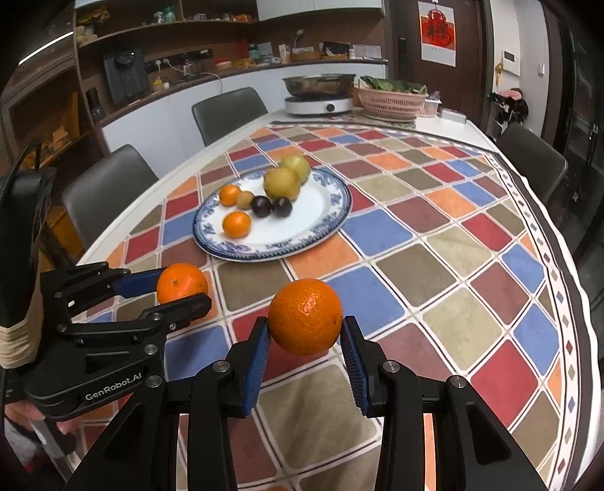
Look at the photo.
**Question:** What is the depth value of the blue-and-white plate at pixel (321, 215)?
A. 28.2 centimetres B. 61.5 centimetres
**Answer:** A

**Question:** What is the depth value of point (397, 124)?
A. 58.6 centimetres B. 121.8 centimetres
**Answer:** A

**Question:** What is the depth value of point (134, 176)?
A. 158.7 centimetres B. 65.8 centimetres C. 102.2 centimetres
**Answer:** B

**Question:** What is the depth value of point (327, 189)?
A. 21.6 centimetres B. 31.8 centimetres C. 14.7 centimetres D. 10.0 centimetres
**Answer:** B

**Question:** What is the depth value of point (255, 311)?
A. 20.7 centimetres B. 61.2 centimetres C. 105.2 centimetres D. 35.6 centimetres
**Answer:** A

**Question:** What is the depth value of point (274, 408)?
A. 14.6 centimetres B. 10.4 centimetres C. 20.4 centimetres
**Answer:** A

